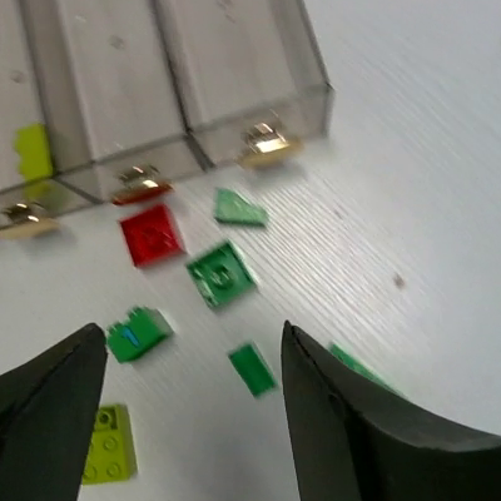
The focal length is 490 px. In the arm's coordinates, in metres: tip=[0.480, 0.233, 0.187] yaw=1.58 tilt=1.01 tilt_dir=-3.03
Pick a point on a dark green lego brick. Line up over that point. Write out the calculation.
Dark green lego brick: at (247, 361)
Spot straight below the gripper: (247, 338)
Offset right in the image: about 0.001 m
Offset up in the image: about -0.014 m
Image right, in the arm's axes = (cos(yaw), sin(yaw)) = (cos(1.58), sin(1.58)) = (-0.009, 1.000)
Image up, in the arm's axes = (-sin(yaw), cos(yaw)) = (-1.000, -0.009)
Move = offset right * image right + offset up * image up = 0.001 * (-0.009, 1.000) + (-0.014) * (-1.000, -0.009) = (0.014, 0.001) m
Target = tip + move = (0.480, 0.233) + (0.014, 0.001) = (0.494, 0.234) m
Length of the move = sqrt(0.014^2 + 0.001^2) = 0.014 m
Lined up before moving (within 0.02 m)? 0.014 < 0.02, so yes
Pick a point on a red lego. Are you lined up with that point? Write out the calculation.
Red lego: at (150, 231)
Spot straight below the gripper: (247, 338)
Offset right in the image: about -0.060 m
Offset up in the image: about 0.068 m
Image right, in the arm's axes = (cos(yaw), sin(yaw)) = (cos(1.58), sin(1.58)) = (-0.009, 1.000)
Image up, in the arm's axes = (-sin(yaw), cos(yaw)) = (-1.000, -0.009)
Move = offset right * image right + offset up * image up = -0.060 * (-0.009, 1.000) + 0.068 * (-1.000, -0.009) = (-0.067, -0.061) m
Target = tip + move = (0.480, 0.233) + (-0.067, -0.061) = (0.413, 0.172) m
Length of the move = sqrt((-0.067)^2 + (-0.061)^2) = 0.091 m
Lined up (within 0.02 m)? 0.091 >= 0.02, so no
